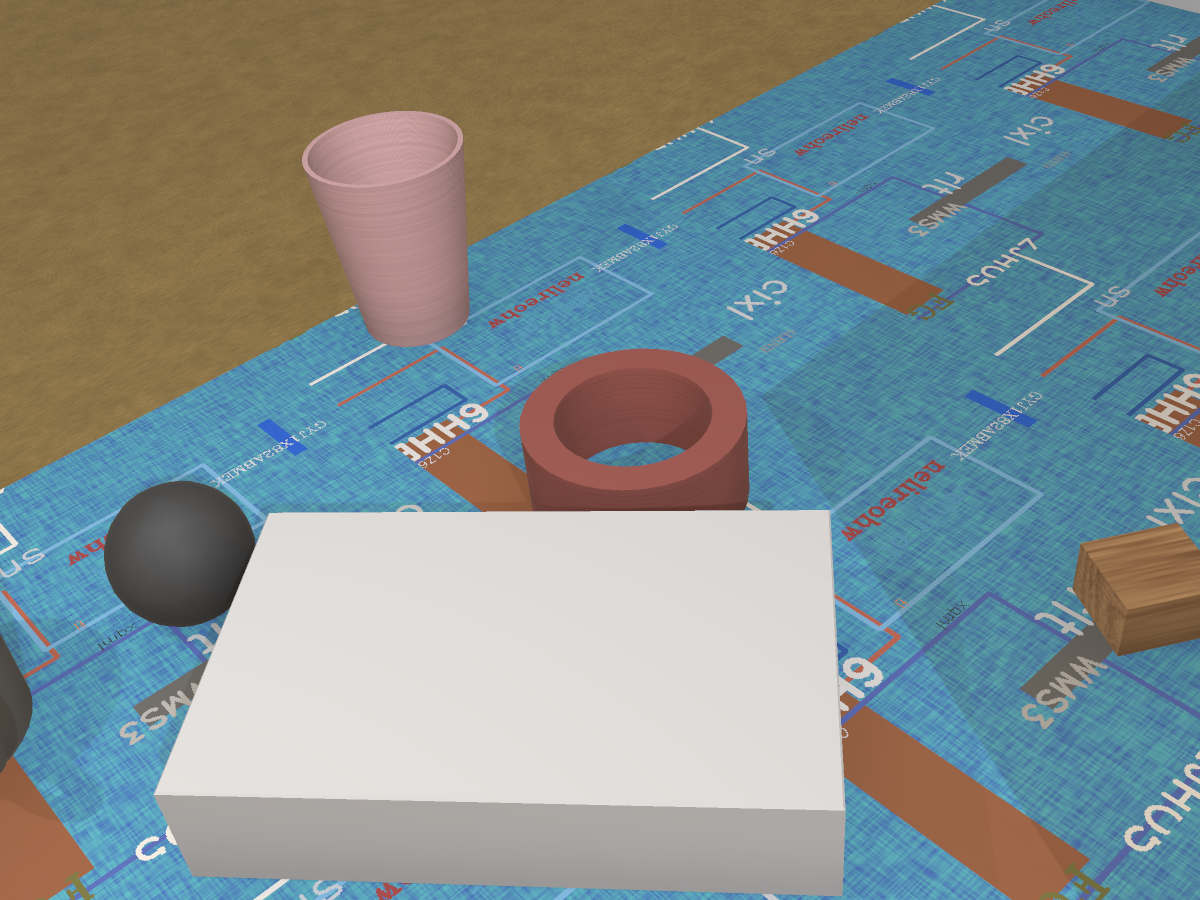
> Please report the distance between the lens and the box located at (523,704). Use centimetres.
52.0
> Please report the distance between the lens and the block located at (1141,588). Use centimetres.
57.1
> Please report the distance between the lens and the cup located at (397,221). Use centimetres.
74.2
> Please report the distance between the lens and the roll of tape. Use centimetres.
70.6
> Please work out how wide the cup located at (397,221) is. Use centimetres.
7.6
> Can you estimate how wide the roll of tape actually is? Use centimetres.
10.7
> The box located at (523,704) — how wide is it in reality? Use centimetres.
16.0
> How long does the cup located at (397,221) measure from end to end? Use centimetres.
13.2
